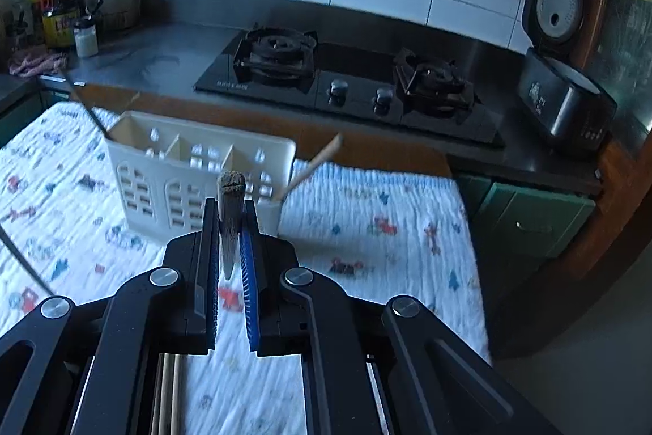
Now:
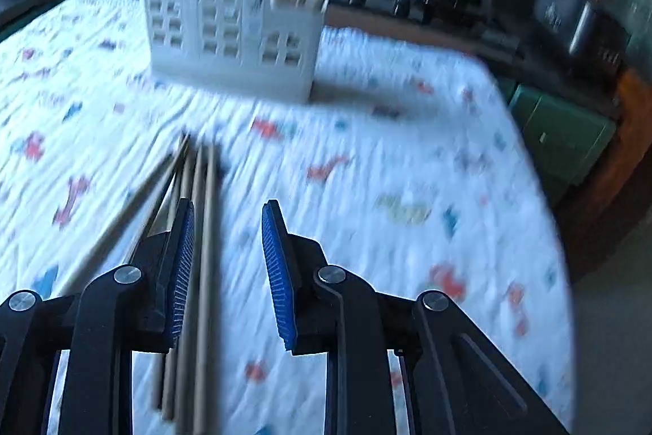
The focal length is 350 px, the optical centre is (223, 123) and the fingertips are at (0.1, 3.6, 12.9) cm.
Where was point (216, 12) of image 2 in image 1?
[181, 199]
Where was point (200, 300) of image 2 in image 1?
out of view
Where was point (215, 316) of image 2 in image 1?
out of view
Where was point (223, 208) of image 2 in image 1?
[188, 376]
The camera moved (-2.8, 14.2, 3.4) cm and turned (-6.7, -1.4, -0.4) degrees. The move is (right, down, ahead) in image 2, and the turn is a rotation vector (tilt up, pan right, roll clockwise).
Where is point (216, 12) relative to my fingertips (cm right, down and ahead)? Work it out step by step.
In image 1: (181, 199)
Lens distortion: small
Without the rotation = (181, 199) rotated by (6.7, 1.4, 0.4) degrees = (190, 157)
Disparity in y = 157 - 12 = 145 px
Pixels from centre = 157 - 123 = 34 px
Depth = (focal length * move down - pixels from centre * move ahead) / disparity = (350 * 14.2 - 34 * 3.4) / 145 = (4970 - 115.6) / 145 = 4854.4 / 145 = 33.5 cm
Right of the camera: about -0.7 cm
Down from the camera: about -10.9 cm
Offset = (right, down, depth) - fingertips = (-0.7, -10.9, 33.5) - (0.1, 3.6, 12.9) = (-0.8, -14.5, 20.6) cm
Is that point where the fingertips would close? no
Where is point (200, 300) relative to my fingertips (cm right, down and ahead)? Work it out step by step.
In image 1: out of view, so can't triangulate
Depth: about 20.1 cm
Right of the camera: about -1.5 cm
Down from the camera: about 11.2 cm
Offset = (right, down, depth) - fingertips = (-1.5, 11.2, 20.1) - (0.1, 3.6, 12.9) = (-1.6, 7.6, 7.2) cm
Is that point where the fingertips would close? no
